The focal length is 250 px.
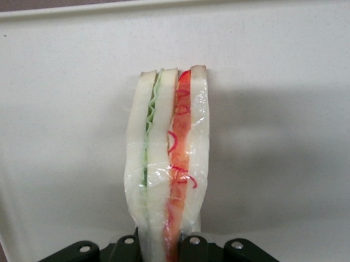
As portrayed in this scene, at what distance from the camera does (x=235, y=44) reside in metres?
0.185

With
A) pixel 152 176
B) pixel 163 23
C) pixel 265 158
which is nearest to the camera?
pixel 152 176

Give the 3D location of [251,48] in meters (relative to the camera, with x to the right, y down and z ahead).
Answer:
(0.057, -0.061, 0.185)

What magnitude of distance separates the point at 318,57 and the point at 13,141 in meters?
0.258

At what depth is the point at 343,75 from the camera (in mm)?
186

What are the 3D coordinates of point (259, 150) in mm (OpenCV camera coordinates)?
(71, 16, 207)

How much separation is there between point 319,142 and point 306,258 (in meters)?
0.121

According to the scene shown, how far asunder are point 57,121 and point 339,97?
0.228m

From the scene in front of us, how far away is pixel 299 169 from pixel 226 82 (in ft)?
0.327

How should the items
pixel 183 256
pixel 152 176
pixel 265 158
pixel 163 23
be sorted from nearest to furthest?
pixel 183 256
pixel 152 176
pixel 163 23
pixel 265 158

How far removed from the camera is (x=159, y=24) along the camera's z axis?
18.5cm

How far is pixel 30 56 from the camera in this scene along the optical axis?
19.7cm

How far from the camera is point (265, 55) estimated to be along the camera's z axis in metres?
0.186

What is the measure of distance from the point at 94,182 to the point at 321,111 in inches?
7.96

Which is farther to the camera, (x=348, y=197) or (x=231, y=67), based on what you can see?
(x=348, y=197)

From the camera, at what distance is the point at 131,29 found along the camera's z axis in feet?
0.612

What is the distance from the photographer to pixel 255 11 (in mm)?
178

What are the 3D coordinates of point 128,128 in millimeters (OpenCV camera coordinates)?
(-28, -1, 154)

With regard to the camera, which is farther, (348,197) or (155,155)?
(348,197)

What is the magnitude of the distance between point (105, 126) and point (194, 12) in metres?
0.111

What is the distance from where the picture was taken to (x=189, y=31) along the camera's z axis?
18.5cm

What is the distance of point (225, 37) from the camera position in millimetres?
184

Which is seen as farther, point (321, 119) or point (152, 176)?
point (321, 119)
